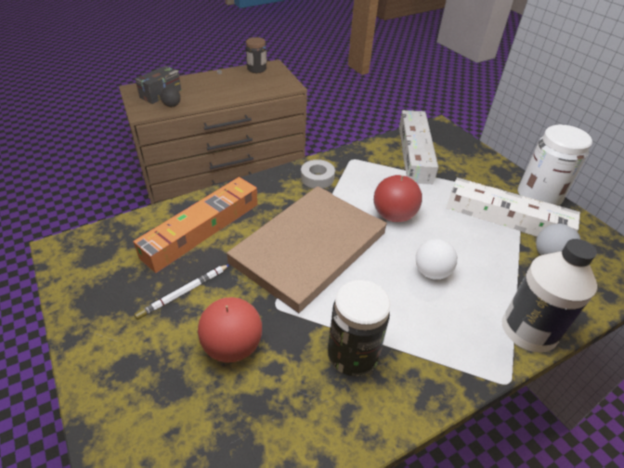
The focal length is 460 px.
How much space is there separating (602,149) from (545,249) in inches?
14.56

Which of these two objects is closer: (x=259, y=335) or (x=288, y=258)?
(x=259, y=335)

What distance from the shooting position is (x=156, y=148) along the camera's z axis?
153.7 cm

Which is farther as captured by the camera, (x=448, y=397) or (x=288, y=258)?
(x=288, y=258)

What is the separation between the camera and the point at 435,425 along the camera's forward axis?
1.693 feet

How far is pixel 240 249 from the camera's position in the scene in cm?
66.3

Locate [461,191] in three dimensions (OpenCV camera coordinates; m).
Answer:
(0.242, -0.068, 0.759)

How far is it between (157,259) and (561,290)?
50.9 cm

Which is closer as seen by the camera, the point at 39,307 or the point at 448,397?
the point at 448,397

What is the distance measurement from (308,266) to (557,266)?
0.301 metres

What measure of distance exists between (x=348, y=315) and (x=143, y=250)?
32.4 centimetres

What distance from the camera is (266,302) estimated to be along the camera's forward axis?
0.627 m

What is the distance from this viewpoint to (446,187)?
825 millimetres

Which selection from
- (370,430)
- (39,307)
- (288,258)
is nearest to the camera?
(370,430)

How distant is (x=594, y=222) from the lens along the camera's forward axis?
774mm

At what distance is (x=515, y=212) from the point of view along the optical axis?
73.1cm

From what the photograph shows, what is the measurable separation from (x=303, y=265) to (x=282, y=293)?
5.6 cm

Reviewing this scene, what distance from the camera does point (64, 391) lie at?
52.1cm

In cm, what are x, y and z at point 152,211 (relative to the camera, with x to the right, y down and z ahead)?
(-26.6, -3.8, 75.1)

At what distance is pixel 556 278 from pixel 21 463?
1.250 meters

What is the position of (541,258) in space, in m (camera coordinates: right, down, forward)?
(0.266, 0.029, 0.548)

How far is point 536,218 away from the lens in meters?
0.723

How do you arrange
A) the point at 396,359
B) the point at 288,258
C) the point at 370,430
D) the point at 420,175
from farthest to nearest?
the point at 420,175
the point at 288,258
the point at 396,359
the point at 370,430
